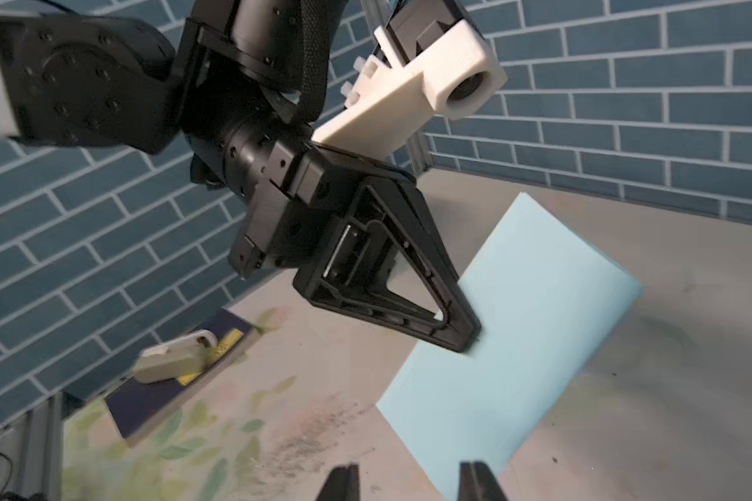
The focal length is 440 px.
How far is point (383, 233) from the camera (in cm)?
20.4
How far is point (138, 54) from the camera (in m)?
0.205
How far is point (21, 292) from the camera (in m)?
0.602
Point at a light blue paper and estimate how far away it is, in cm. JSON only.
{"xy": [549, 291], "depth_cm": 17.2}
